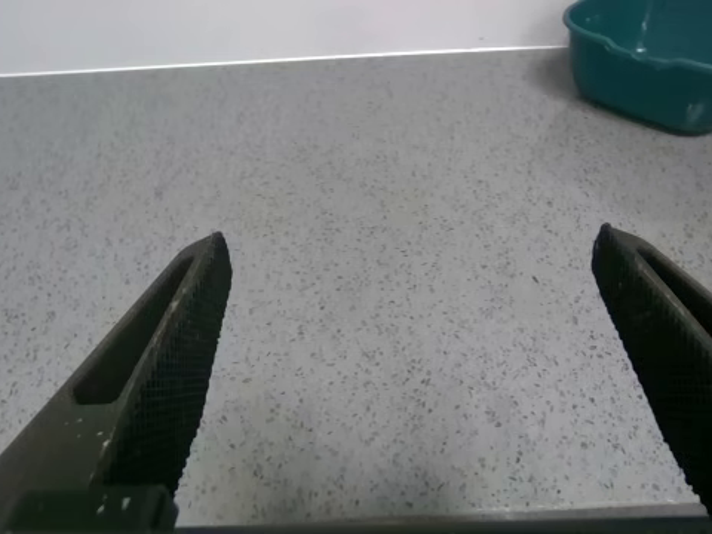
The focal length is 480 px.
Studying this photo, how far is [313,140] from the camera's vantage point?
482 millimetres

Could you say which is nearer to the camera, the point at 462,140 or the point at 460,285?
the point at 460,285

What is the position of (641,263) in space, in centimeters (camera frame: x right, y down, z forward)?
(6.2, -0.1, 10.0)

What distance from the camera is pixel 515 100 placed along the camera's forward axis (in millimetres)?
520

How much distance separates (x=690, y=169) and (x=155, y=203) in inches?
18.90

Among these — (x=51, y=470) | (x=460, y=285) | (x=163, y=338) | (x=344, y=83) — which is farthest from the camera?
(x=344, y=83)

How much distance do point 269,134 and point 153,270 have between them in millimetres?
200

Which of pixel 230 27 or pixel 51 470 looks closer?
pixel 51 470

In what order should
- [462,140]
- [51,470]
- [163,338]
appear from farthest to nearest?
[462,140] → [163,338] → [51,470]

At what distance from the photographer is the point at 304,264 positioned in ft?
1.187

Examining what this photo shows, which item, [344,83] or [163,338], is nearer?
[163,338]

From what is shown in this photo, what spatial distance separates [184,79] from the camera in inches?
23.46

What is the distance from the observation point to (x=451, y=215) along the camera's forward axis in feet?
1.285

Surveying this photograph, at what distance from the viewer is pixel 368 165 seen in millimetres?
447

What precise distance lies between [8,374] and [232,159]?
25.3 cm

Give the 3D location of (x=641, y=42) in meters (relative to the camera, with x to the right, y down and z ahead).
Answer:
(0.338, -0.266, 0.548)

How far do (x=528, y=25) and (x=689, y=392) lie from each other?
62.6cm

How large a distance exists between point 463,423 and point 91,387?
0.226 metres

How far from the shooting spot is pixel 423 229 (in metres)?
0.382

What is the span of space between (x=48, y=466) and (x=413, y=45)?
63.7cm

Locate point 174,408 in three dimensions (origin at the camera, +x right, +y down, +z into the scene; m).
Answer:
(-0.033, 0.026, 0.088)

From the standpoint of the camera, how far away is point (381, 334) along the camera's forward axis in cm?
31.4

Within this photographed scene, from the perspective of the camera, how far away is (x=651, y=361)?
0.094m
